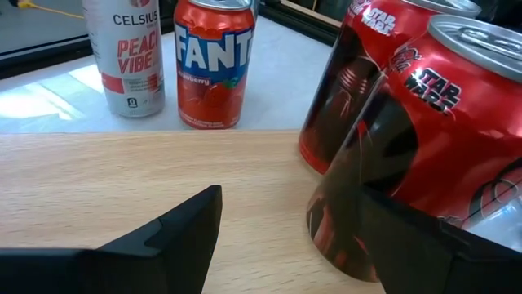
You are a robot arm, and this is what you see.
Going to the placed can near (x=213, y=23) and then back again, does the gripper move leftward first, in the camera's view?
yes
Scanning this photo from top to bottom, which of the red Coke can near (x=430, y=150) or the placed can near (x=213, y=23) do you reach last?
the red Coke can
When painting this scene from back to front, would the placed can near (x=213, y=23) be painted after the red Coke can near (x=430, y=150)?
no
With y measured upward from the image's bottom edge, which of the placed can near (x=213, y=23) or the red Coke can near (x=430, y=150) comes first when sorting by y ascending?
the red Coke can
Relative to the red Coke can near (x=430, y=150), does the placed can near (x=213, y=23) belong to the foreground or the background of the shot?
the background
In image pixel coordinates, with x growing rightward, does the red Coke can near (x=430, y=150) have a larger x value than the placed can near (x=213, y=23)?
yes
